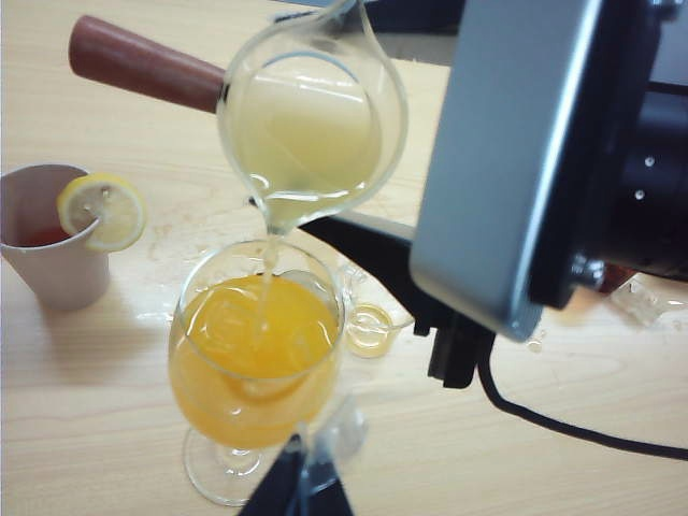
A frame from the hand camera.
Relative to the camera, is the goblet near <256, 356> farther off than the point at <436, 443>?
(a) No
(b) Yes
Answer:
a
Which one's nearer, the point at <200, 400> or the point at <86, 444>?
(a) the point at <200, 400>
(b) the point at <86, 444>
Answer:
a
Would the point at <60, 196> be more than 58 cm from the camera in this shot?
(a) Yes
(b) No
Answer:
b
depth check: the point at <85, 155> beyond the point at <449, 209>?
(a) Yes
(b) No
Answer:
a
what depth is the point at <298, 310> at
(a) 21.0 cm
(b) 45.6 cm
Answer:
a
